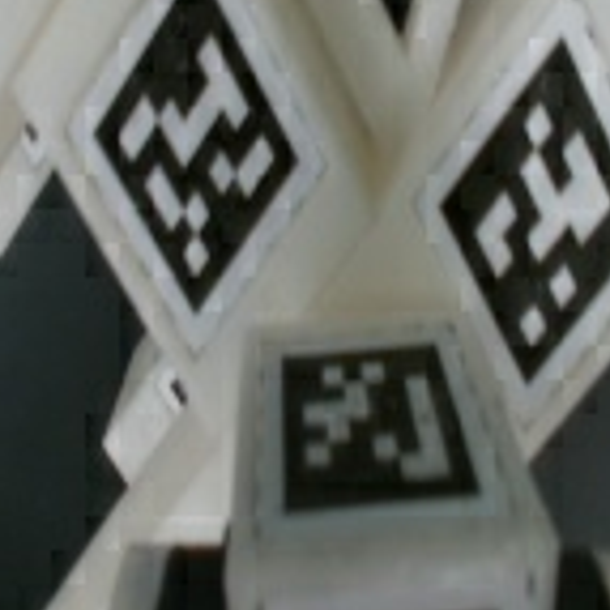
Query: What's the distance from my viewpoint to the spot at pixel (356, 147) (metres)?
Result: 0.095 m
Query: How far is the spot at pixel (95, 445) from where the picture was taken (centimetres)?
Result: 21.3 cm
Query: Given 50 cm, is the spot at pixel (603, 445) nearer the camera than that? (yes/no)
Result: yes
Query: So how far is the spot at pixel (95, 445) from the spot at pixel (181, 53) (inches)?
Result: 5.5 in
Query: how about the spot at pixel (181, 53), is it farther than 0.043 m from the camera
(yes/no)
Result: yes
